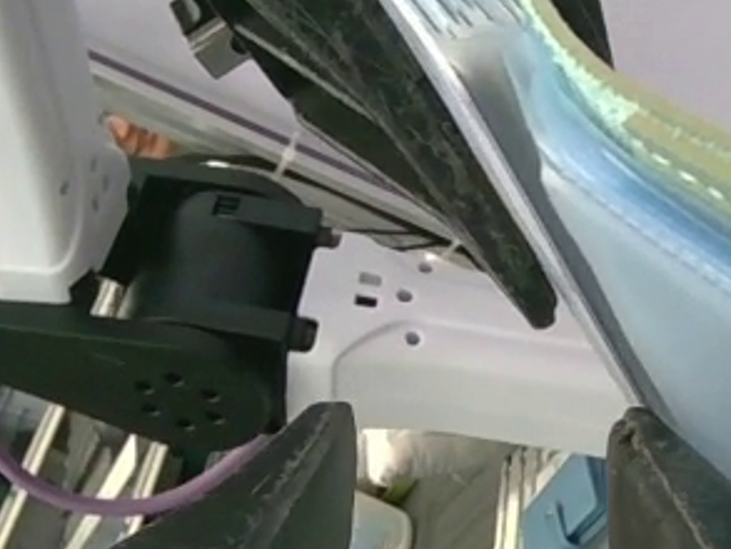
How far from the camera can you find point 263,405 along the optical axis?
38.0 cm

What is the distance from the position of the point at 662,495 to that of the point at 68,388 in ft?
1.038

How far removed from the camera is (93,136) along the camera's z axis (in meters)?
0.364

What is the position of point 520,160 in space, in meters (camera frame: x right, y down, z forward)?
(0.015, -0.011, 0.106)

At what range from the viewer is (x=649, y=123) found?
8.5 cm

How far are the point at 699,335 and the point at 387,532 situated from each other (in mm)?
3693

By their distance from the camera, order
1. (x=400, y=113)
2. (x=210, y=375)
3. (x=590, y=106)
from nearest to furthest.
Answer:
(x=590, y=106) < (x=400, y=113) < (x=210, y=375)

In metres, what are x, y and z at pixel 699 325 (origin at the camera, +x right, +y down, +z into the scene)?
(0.029, 0.004, 0.090)

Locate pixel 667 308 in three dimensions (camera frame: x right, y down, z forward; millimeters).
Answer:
(26, 3, 92)

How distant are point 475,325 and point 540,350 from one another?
0.081ft

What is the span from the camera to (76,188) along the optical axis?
359mm

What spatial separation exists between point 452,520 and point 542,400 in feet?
10.266

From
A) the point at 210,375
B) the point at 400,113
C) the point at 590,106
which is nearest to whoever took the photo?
the point at 590,106

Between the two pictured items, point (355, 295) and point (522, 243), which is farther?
point (355, 295)

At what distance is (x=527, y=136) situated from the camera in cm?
10.2

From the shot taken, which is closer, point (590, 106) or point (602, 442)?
point (590, 106)

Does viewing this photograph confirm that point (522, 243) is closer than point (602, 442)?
Yes

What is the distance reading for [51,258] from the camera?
0.363 meters

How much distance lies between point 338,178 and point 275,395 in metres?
0.373

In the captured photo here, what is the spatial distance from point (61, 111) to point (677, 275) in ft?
0.928

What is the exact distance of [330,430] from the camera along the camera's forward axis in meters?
0.131

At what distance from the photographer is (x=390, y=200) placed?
736 millimetres

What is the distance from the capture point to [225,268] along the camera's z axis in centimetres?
38.6
